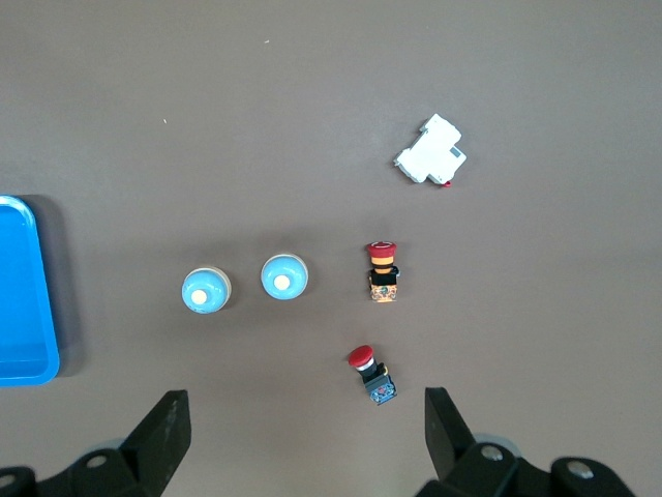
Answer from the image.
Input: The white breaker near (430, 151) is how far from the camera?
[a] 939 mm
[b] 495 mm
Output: b
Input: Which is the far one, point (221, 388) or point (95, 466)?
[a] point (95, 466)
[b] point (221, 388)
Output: b
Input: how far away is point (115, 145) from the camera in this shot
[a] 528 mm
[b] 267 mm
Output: a
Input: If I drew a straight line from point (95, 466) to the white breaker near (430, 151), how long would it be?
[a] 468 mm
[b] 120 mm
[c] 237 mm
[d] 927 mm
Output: a
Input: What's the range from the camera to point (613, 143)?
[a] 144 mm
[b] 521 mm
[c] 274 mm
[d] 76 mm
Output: b
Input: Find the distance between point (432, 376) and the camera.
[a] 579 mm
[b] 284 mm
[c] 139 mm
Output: a
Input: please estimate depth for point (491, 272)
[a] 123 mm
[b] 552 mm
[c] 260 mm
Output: b
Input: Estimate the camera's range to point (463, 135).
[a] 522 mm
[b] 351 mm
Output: a
